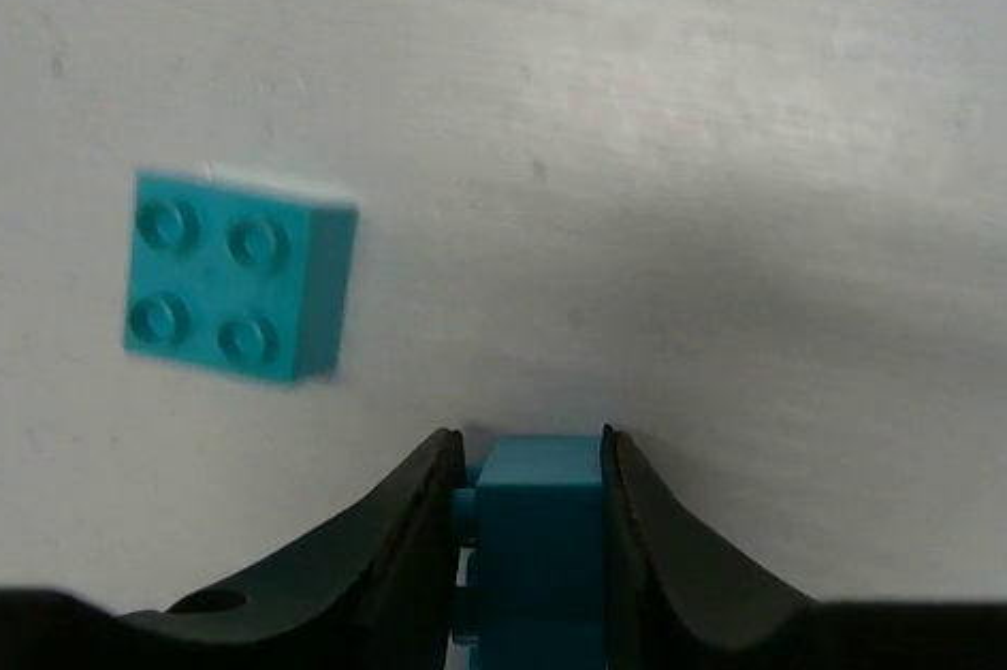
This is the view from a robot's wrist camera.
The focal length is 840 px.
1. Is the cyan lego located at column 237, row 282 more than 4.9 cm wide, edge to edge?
no
